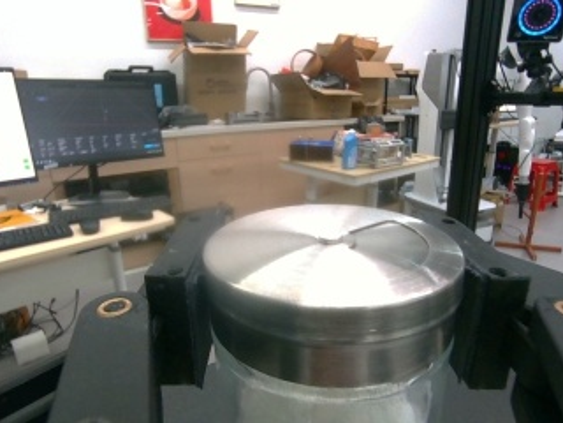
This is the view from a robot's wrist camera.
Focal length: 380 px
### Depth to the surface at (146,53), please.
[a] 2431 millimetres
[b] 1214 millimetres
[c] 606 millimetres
a

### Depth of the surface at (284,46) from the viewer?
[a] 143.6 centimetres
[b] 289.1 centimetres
b

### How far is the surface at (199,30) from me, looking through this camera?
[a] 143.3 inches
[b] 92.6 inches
b

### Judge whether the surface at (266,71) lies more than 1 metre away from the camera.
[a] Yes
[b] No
a

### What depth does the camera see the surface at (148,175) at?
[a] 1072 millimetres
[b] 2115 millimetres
b

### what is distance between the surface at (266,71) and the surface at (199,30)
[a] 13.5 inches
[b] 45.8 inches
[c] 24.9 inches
c

